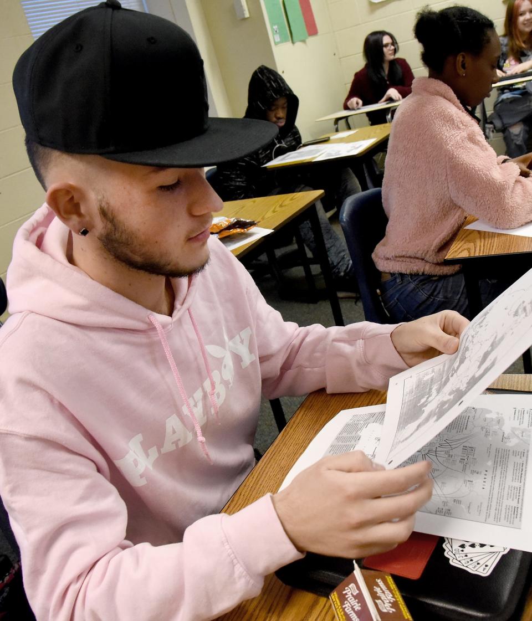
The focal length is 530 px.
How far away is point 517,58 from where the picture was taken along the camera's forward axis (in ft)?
15.5

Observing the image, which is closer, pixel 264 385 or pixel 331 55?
pixel 264 385

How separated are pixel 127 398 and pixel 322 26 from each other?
18.9 feet

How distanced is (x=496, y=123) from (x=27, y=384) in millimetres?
4822

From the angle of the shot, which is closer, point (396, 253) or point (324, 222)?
point (396, 253)

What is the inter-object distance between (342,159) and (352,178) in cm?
98

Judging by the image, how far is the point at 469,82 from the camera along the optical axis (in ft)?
5.39

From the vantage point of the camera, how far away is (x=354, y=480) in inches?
21.4

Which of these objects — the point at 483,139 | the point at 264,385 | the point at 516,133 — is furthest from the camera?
the point at 516,133

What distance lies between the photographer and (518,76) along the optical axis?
3.95 metres

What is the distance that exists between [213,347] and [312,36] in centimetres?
525

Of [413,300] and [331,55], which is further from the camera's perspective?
[331,55]

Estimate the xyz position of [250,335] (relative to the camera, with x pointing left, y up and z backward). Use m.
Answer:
(0.03, -0.05, -0.99)

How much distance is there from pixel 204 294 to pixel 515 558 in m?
0.63

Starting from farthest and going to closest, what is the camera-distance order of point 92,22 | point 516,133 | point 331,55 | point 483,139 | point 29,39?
point 331,55 → point 516,133 → point 29,39 → point 483,139 → point 92,22

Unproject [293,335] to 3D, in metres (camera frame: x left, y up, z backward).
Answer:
(-0.06, -0.05, -1.07)

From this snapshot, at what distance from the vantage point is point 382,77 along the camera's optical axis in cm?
508

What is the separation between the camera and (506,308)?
0.67 meters

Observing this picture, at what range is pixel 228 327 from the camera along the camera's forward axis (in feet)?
3.19

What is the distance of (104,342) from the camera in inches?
29.4

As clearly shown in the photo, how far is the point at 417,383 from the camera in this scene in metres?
0.79

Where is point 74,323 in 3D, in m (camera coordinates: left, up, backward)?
(0.26, -0.02, -0.72)

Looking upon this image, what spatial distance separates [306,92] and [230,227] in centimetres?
365
